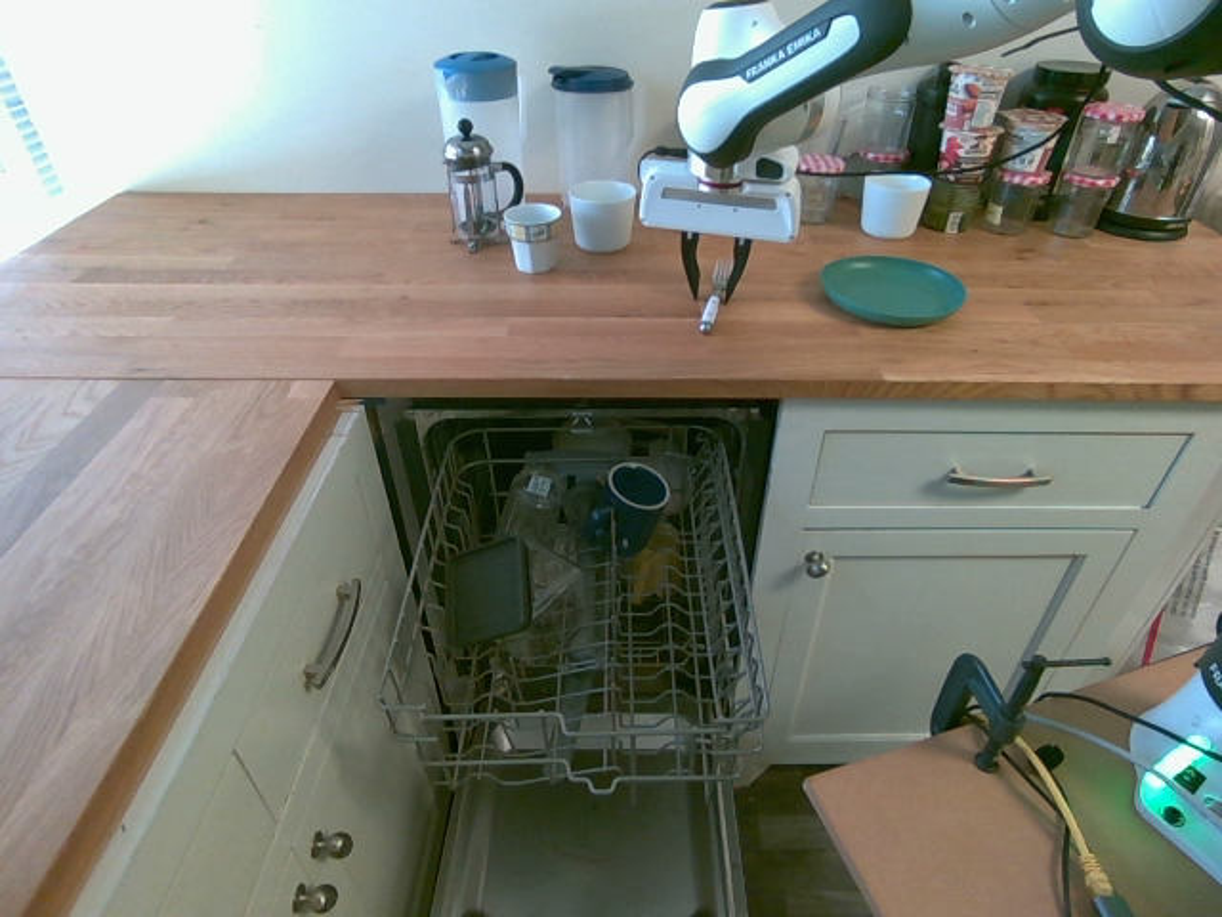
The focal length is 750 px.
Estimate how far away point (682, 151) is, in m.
0.908
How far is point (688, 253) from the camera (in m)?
0.980
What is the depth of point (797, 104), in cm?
66.6
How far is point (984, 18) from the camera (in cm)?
56.3
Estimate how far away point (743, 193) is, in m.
0.904
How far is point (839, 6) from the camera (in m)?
0.600
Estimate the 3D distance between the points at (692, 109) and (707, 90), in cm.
2.3
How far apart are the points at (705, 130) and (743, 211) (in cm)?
20.1
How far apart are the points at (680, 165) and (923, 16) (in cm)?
37.5
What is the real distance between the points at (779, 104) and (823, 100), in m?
0.117
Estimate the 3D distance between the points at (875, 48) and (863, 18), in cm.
2.4
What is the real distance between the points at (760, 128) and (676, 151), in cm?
21.7
